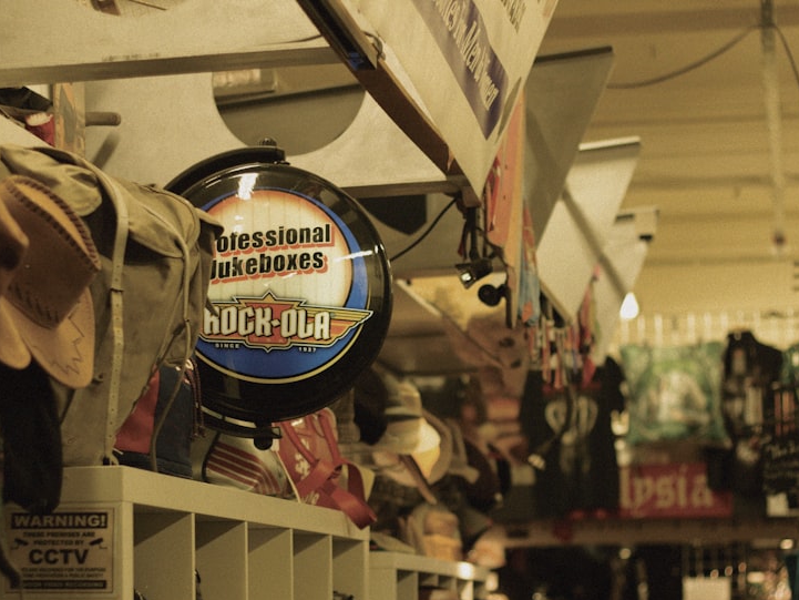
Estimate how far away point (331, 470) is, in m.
4.184
